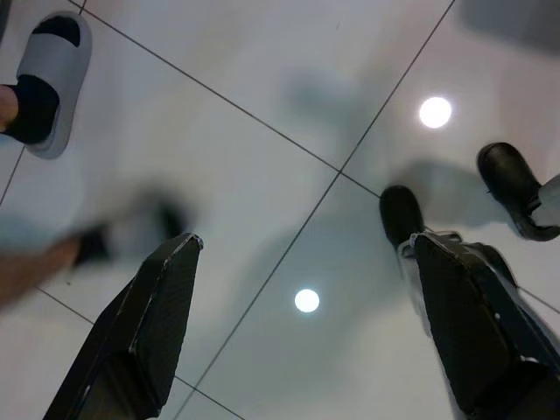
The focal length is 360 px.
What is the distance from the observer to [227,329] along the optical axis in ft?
2.317

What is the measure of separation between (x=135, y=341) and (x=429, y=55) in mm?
656

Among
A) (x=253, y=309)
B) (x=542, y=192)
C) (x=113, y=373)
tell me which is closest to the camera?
(x=113, y=373)

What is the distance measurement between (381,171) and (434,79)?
0.175 metres

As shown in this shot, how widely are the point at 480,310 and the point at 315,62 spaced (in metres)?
0.599

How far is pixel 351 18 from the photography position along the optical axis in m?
0.591

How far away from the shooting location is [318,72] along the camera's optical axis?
0.609 m

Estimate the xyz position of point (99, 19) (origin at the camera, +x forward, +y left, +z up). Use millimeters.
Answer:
(627, 326, 337)

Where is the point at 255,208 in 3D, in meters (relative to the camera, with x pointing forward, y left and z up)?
(0.662, 0.052, 0.001)

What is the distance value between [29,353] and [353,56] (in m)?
0.912

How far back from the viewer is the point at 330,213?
0.648 m

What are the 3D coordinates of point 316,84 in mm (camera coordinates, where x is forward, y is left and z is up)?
(613, -57, 216)

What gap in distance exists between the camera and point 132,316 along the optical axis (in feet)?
0.234

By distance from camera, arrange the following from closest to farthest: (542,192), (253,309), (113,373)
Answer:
(113,373) < (542,192) < (253,309)

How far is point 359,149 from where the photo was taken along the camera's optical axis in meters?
0.623

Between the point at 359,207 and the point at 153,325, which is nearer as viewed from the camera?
the point at 153,325

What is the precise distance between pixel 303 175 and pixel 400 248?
0.700 feet

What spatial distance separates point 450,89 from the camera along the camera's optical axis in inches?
23.60

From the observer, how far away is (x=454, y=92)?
600 millimetres

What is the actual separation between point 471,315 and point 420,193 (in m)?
0.589

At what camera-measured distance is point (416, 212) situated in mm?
615

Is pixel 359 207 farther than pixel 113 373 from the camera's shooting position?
Yes

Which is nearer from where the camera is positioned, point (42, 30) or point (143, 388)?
point (143, 388)
